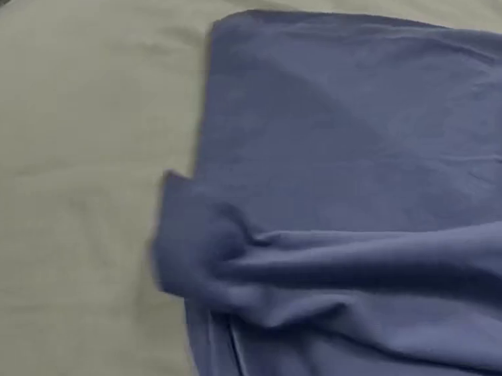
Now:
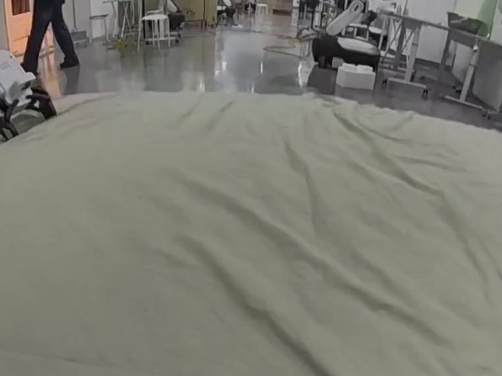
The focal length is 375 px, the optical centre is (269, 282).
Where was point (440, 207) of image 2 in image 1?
[487, 0]
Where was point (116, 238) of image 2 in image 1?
[94, 46]
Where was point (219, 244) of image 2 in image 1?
[218, 26]
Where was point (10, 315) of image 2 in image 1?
out of view
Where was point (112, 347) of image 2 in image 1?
[79, 143]
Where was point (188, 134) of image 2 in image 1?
out of view
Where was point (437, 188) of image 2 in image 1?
out of view
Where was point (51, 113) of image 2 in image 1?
out of view
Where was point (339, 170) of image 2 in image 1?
out of view
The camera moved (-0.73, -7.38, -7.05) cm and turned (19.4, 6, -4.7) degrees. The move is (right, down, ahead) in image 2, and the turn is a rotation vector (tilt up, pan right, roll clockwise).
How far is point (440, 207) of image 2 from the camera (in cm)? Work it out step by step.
In image 1: (487, 0)
Lens distortion: too large to triangulate
Depth ≈ 46.8 cm
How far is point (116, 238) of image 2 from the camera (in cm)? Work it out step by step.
In image 1: (94, 46)
Lens distortion: too large to triangulate
Depth ≈ 36.4 cm
